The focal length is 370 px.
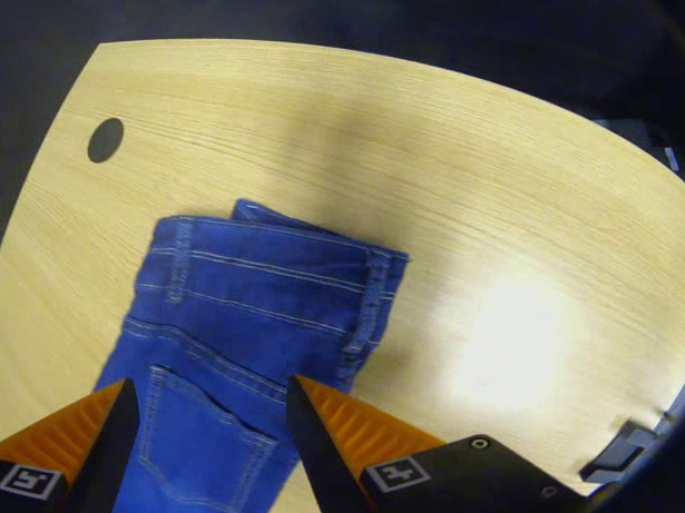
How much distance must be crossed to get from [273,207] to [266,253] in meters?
0.041

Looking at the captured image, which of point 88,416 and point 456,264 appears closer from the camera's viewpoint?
point 88,416

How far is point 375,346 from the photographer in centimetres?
19.9

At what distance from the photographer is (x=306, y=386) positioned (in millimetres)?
132

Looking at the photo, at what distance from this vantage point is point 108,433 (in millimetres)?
83

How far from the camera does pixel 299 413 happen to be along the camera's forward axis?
0.125 meters

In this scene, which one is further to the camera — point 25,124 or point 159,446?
point 25,124

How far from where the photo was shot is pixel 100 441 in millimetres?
76

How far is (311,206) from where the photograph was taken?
230 millimetres

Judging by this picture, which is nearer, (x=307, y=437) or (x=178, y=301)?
(x=307, y=437)

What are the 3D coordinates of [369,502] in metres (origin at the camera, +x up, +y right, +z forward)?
(-0.062, 0.014, 0.067)

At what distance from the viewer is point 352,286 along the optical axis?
20.1cm

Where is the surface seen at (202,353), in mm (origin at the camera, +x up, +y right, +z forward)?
(-68, -83, 207)

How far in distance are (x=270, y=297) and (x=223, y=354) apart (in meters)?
0.049

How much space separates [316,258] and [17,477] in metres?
0.182

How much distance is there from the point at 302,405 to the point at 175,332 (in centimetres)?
13.1

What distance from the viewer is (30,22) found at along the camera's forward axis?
0.218 metres

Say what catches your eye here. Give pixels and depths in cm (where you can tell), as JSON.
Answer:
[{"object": "table", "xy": [487, 194]}, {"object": "jeans", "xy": [225, 349], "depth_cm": 20.5}]
